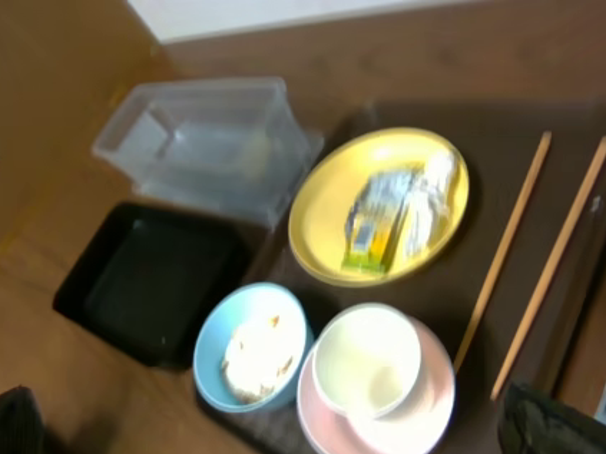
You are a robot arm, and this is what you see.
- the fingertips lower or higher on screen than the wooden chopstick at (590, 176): Lower.
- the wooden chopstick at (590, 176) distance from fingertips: 40.3 cm.
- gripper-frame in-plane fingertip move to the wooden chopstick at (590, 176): Right 26.8 cm, down 2.6 cm.
